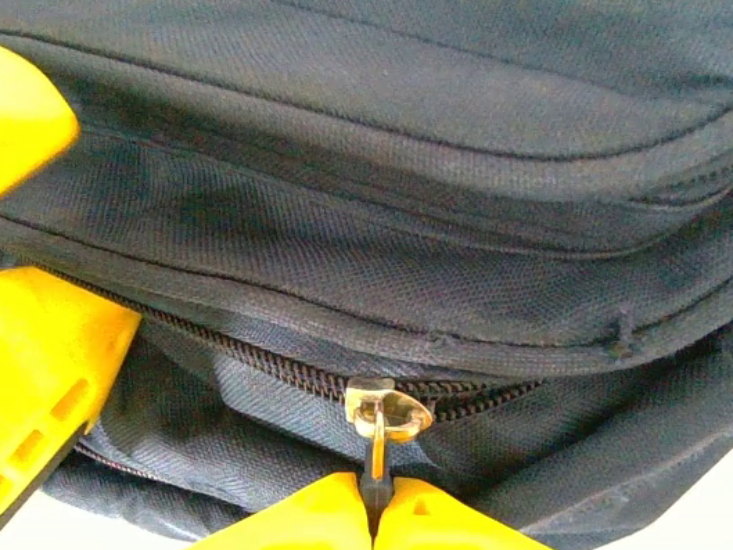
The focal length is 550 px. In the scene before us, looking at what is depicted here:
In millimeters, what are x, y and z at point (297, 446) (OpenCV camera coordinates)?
(-13, 33, 104)

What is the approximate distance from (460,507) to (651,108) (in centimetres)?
6.7

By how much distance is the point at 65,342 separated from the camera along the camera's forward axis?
0.107 m

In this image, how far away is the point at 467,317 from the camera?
0.087 m

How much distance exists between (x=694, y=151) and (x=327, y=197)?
5.6cm

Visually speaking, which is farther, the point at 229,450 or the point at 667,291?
the point at 229,450

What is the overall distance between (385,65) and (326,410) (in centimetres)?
5.9

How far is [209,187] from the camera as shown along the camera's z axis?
96 mm

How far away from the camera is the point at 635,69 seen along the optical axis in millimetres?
86

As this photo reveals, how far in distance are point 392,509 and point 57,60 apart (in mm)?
90

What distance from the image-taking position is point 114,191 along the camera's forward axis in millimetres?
98

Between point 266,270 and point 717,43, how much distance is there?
80mm

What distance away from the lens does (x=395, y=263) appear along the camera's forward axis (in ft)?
0.299

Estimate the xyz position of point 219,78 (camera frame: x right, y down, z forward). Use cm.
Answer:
(-2.3, -3.1, 8.6)

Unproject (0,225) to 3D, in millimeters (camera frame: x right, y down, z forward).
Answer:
(-68, -9, 101)

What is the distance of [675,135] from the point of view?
81 mm

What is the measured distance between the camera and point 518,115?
83mm

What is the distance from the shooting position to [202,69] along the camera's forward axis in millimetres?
87

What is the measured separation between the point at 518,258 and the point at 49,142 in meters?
0.072
